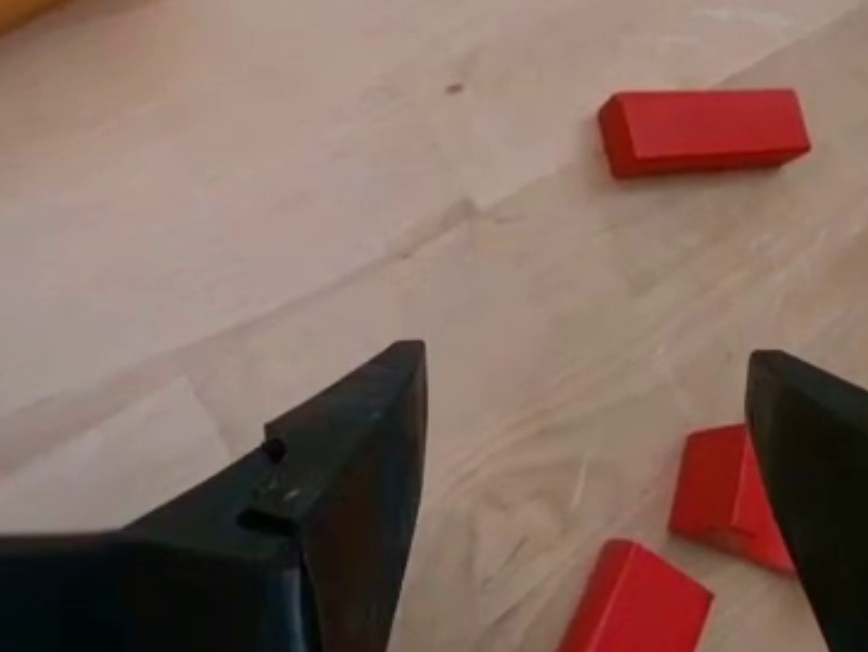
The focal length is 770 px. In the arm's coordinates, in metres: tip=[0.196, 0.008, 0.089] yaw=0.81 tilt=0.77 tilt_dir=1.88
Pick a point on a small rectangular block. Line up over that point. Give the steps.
Small rectangular block: pixel (719, 512)
Where the gripper would land: (390, 441)
Gap right in the picture ≈ 0.087 m
Gap up in the picture ≈ -0.018 m
Picture right, in the arm's axes = (cos(yaw), sin(yaw)) = (cos(0.81), sin(0.81)) = (0.689, 0.724)
Picture up, in the arm's axes = (-sin(yaw), cos(yaw)) = (-0.724, 0.689)
Move = gap right · picture right + gap up · picture up = 0.087 · (0.689, 0.724) + (-0.018) · (-0.724, 0.689) = (0.073, 0.051) m
Target = tip + move = (0.196, 0.008) + (0.073, 0.051) = (0.269, 0.059) m
Distance to move = √(0.073² + 0.051²) = 0.089 m
Already lined up (within 0.02 m)? 0.089 ≥ 0.02, so no
